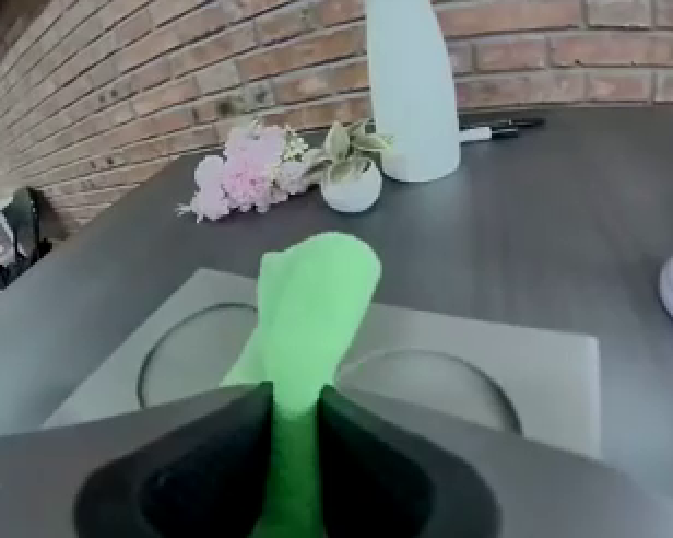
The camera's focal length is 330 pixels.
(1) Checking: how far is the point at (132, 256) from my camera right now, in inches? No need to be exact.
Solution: About 15 inches.
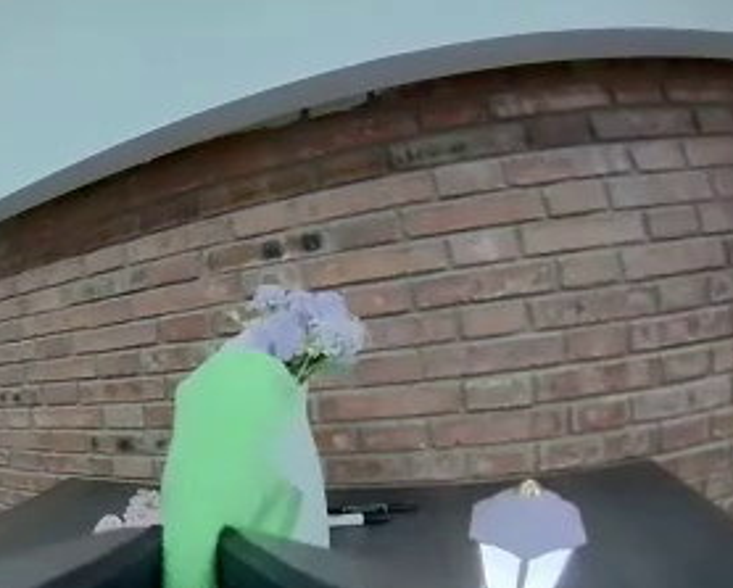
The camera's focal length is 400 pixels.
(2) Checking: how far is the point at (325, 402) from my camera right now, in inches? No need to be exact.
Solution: About 27 inches.
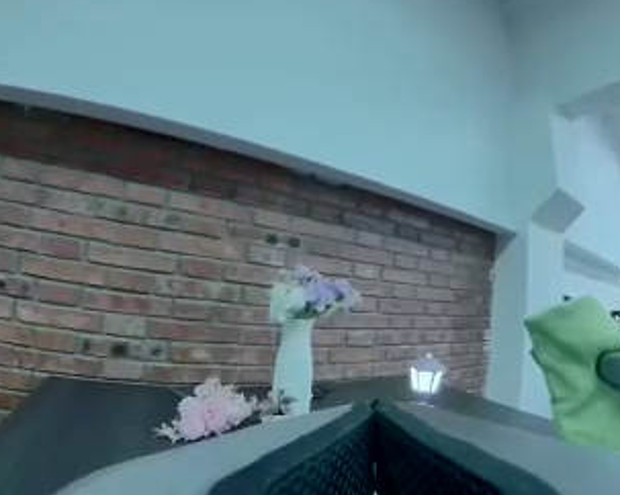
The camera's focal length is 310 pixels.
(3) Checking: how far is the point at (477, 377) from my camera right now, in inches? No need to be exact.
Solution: About 50 inches.
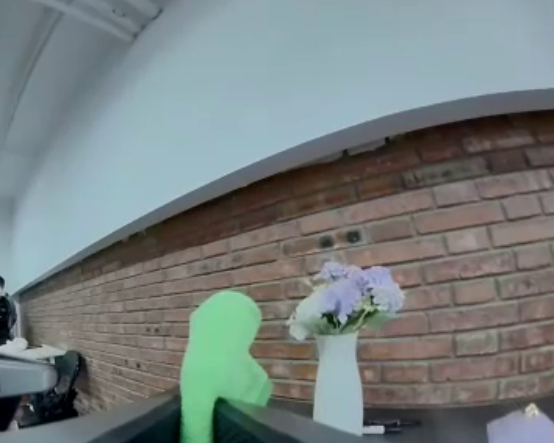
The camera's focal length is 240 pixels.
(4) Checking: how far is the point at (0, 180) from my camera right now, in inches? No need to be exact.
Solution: About 86 inches.
